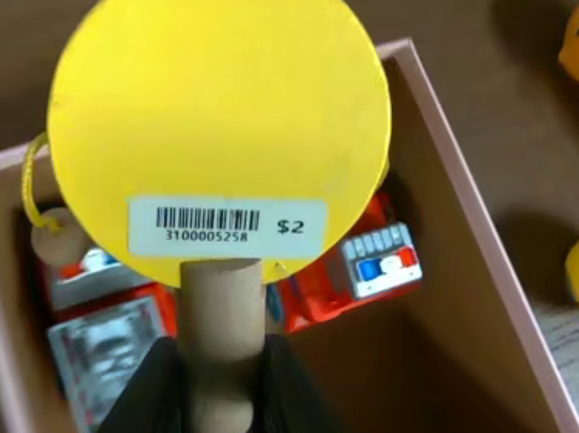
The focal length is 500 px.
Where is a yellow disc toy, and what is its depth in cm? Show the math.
Location: (219, 122)
Edges: (48, 123), (390, 111)
Apparent size = √((390 - 48)² + (123 - 111)²) = 342 px
Actual size ≈ 4.9 cm
Depth = focal length · actual size / apparent size = 500 · 4.9 / 342 = 7.2 cm
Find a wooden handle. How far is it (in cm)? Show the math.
Location: (219, 294)
Edges: (185, 361), (259, 361)
Apparent size = 259 - 185 = 74 px
Actual size ≈ 1.2 cm
Depth = focal length · actual size / apparent size = 500 · 1.2 / 74 = 8.1 cm
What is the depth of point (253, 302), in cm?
7.8
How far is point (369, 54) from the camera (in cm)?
7.0
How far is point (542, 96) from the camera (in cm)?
33.3
